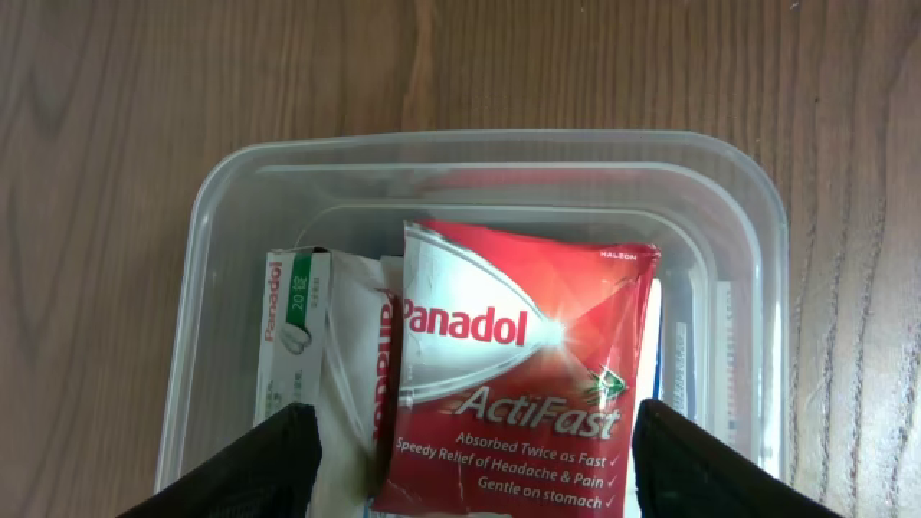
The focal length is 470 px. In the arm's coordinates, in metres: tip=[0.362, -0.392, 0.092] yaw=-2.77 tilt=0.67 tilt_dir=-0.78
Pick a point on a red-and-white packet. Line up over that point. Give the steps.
Red-and-white packet: at (525, 304)
Going straight down, the gripper lands at: (492, 405)
Error right in the picture ≈ 0.009 m
Error up in the picture ≈ 0.026 m
Picture right, in the arm's axes = (cos(yaw), sin(yaw)) = (cos(-2.77), sin(-2.77)) = (-0.932, -0.363)
Picture up, in the arm's axes = (-sin(yaw), cos(yaw)) = (0.363, -0.932)
Move = error right * picture right + error up * picture up = 0.009 * (-0.932, -0.363) + 0.026 * (0.363, -0.932) = (0.001, -0.027) m
Goal = tip + move = (0.362, -0.392) + (0.001, -0.027) = (0.363, -0.419) m
Distance to move = sqrt(0.001^2 + (-0.027)^2) = 0.027 m
Lined up before moving (within 0.02 m)? 0.027 >= 0.02, so no
